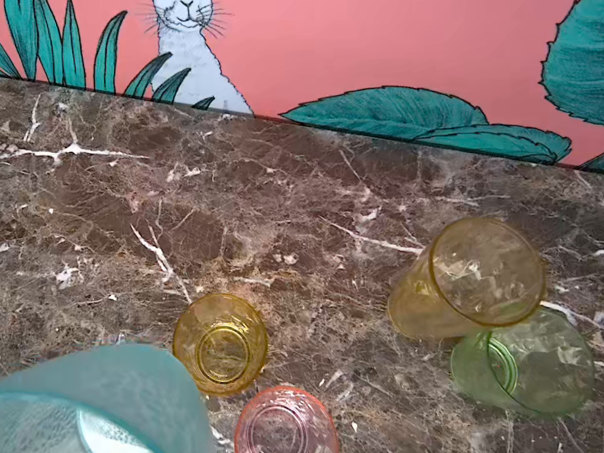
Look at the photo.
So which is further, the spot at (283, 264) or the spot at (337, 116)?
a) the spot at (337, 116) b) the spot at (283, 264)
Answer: a
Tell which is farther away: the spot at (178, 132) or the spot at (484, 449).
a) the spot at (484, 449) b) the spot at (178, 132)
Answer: b
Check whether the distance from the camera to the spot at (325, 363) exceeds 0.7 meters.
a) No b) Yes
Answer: a
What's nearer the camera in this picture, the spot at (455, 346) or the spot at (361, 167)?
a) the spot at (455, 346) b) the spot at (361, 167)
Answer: a
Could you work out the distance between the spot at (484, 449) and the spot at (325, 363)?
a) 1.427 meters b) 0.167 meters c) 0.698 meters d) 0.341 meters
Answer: b
